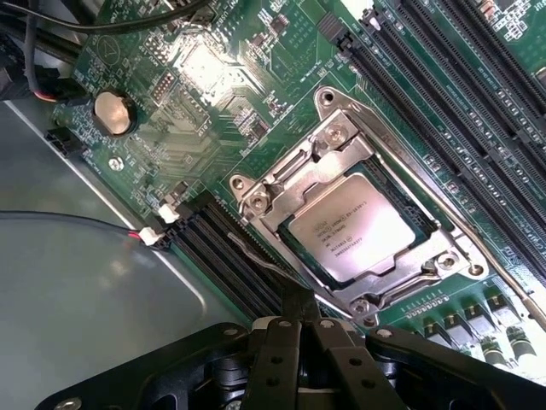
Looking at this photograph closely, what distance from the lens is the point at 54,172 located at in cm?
17.2

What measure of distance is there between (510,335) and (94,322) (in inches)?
7.25

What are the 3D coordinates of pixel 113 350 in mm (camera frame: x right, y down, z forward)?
(-69, 61, 143)

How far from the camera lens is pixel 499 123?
115 mm

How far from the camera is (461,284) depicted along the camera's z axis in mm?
146

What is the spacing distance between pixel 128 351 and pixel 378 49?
0.522 feet

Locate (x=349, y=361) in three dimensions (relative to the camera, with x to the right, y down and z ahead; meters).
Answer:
(0.020, 0.039, 0.086)

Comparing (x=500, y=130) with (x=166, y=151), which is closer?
(x=500, y=130)

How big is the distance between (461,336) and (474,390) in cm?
8.4

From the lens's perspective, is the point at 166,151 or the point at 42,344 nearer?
the point at 42,344

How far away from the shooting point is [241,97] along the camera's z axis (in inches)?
5.66

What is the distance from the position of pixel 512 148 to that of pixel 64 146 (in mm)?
201

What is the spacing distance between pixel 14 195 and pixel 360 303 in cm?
16.8

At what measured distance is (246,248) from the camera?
172 millimetres

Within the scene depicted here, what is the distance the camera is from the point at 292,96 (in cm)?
13.7

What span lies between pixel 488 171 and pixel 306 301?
86 millimetres

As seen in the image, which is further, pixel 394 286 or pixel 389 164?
pixel 394 286

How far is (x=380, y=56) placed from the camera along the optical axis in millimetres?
120

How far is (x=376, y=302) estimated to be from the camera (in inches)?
6.26

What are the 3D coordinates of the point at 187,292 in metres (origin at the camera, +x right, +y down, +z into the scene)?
(-0.048, 0.047, 0.187)

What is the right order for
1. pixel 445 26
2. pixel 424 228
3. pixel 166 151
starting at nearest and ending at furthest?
pixel 445 26, pixel 424 228, pixel 166 151

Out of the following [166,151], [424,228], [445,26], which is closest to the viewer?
[445,26]

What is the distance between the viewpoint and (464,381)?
3.13 inches
